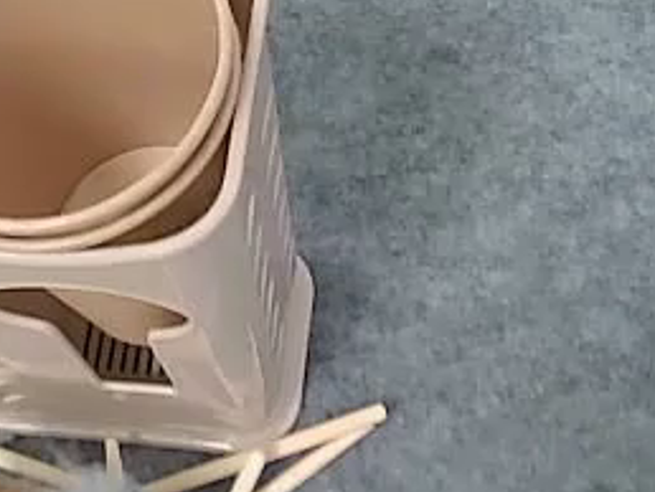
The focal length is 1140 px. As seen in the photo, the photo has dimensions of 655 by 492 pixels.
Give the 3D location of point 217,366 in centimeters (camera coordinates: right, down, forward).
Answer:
(-2.8, 3.0, 28.6)

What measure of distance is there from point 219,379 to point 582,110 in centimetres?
17.2

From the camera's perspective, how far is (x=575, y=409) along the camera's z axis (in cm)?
35.4

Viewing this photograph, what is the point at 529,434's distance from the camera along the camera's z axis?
35.2 centimetres

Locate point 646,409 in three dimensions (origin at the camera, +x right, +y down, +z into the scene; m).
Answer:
(0.096, 0.050, 0.353)

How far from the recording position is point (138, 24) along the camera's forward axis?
0.837 ft

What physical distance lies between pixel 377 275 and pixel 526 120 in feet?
0.246

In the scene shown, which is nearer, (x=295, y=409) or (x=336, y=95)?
(x=295, y=409)

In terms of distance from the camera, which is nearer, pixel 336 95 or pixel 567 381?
pixel 567 381

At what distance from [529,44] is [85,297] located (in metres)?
0.214

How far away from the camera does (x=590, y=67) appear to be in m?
0.405

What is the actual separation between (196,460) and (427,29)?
0.174 m

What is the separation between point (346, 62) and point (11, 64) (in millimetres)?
175

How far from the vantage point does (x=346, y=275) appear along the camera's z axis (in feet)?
1.239

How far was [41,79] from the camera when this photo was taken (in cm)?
26.7

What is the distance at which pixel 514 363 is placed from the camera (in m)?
0.361

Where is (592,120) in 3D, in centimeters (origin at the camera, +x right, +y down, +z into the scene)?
(8.8, -4.1, 39.6)

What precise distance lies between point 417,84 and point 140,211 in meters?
0.201

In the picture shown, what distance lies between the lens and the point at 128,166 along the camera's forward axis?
29.3 cm

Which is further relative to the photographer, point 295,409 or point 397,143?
point 397,143

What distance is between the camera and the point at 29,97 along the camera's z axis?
26.7cm
